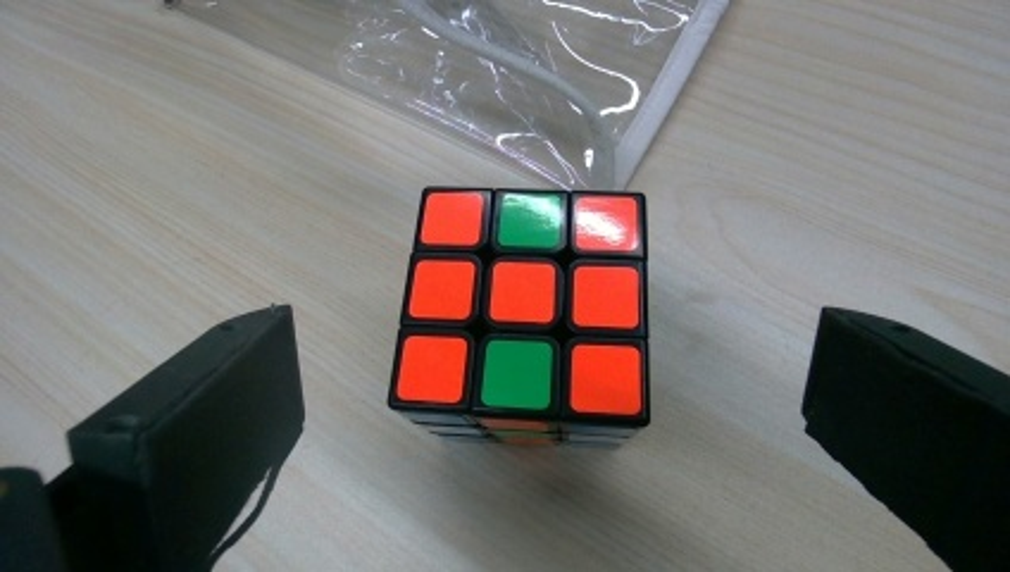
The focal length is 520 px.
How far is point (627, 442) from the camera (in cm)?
15.8
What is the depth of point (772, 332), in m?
0.166
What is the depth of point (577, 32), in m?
0.222
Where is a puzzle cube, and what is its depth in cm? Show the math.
Location: (520, 363)
Edges: (401, 313), (646, 321)
Span in pixels = sqrt((646 - 401)^2 + (321 - 313)^2) = 245 px
Real span: about 5.5 cm
Distance = focal length * real span / span in pixels = 520 * 5.5 / 245 = 11.7 cm
